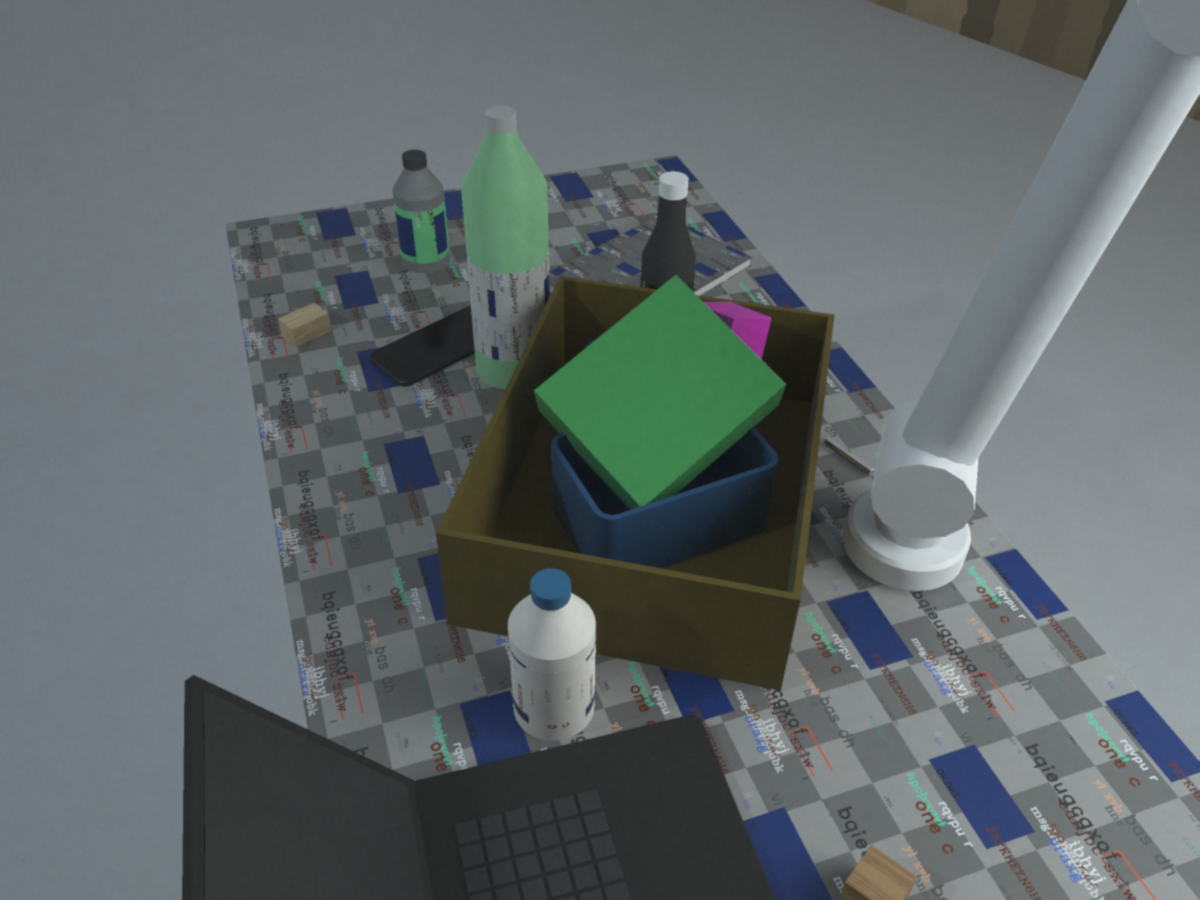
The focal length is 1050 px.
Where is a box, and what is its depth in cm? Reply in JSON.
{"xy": [659, 396], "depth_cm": 97.2}
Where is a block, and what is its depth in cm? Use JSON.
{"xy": [305, 324], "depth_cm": 124.5}
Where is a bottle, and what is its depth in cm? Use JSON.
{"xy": [552, 658], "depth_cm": 78.6}
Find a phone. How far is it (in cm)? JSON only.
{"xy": [427, 349], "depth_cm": 123.9}
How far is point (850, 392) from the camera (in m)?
1.202
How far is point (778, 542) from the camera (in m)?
1.023
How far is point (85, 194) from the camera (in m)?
3.050
